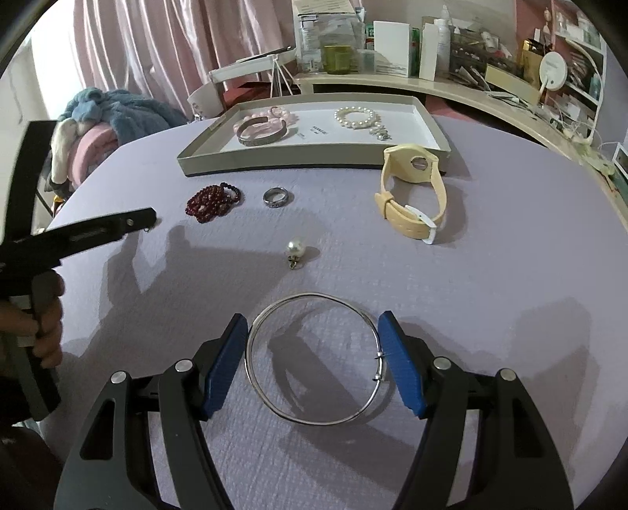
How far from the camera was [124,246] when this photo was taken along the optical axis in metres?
0.199

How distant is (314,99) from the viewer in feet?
1.079

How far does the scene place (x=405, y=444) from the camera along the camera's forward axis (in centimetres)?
8.6

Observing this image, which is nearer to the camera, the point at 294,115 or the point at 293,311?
the point at 293,311

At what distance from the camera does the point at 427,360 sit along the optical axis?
0.077 metres

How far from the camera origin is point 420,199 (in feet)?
0.612

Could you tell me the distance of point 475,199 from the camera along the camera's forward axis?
18.1cm

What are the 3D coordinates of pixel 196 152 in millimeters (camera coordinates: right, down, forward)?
(-152, -134, 269)

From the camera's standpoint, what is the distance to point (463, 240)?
0.156 m

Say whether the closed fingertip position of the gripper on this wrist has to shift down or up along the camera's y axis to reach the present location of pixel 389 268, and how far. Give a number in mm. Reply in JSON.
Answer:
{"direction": "up", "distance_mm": 28}

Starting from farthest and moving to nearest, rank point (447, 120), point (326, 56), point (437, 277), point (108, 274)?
point (326, 56)
point (447, 120)
point (108, 274)
point (437, 277)

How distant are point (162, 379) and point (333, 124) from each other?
12.99 inches

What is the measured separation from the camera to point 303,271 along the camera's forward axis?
0.157 metres

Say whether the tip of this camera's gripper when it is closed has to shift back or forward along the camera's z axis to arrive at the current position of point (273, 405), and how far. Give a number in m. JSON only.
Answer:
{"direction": "back", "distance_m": 0.023}

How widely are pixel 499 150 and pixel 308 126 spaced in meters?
0.270

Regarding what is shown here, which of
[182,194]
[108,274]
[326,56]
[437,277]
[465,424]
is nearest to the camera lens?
[465,424]

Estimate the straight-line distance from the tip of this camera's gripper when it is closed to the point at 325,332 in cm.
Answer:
0.8

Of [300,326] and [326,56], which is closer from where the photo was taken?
[300,326]

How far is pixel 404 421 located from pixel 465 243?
130mm

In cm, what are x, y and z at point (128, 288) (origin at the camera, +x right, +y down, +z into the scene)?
(-16.1, 2.9, 16.5)

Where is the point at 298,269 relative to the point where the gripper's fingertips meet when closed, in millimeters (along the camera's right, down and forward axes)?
(-11, -27, 29)

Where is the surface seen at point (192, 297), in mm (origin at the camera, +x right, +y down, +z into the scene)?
(-84, 30, 153)

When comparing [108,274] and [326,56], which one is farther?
[326,56]

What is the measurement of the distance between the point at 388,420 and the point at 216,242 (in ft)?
0.561

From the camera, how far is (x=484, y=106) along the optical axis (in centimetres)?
41.6

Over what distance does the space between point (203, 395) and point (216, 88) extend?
0.765 metres

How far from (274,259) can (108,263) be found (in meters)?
0.193
